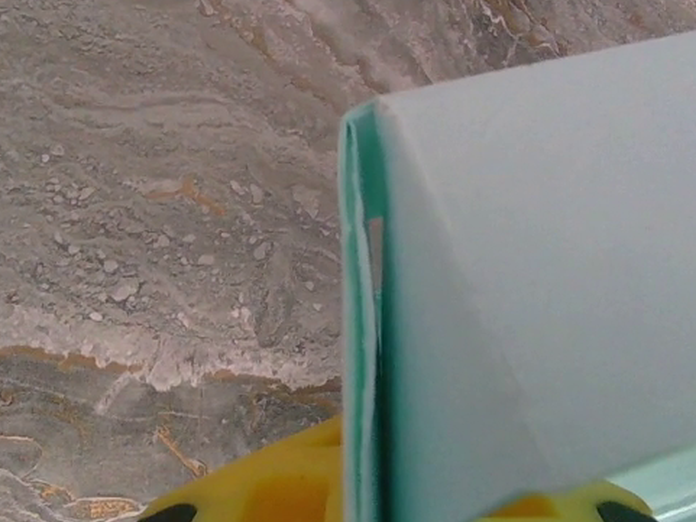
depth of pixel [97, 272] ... 15.2 cm
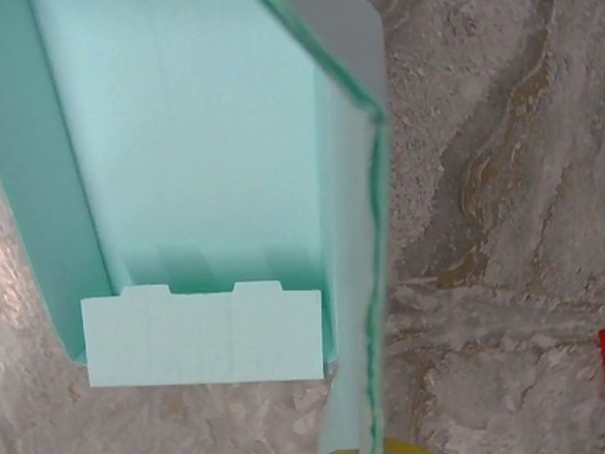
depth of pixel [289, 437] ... 30.5 cm
